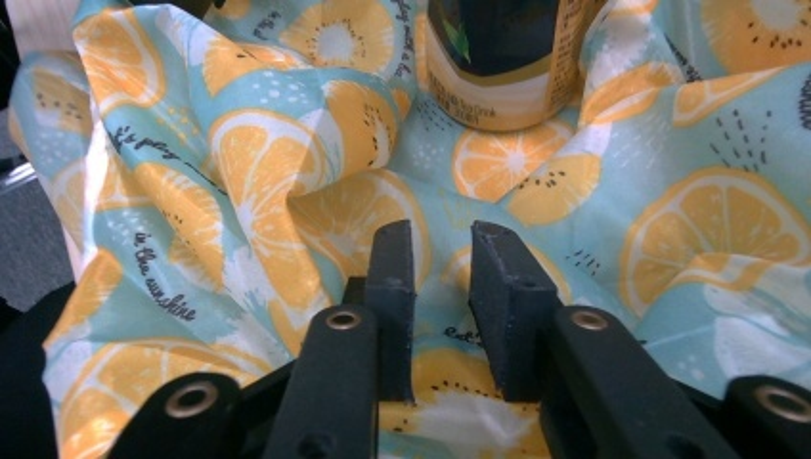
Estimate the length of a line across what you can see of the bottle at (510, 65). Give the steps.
Physical size ≈ 5.2 cm
Edge pixels: (427, 65), (576, 65)
Apparent size = 576 - 427 = 149 px
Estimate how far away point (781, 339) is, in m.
0.087
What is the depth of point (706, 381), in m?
0.074
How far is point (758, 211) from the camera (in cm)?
9.7
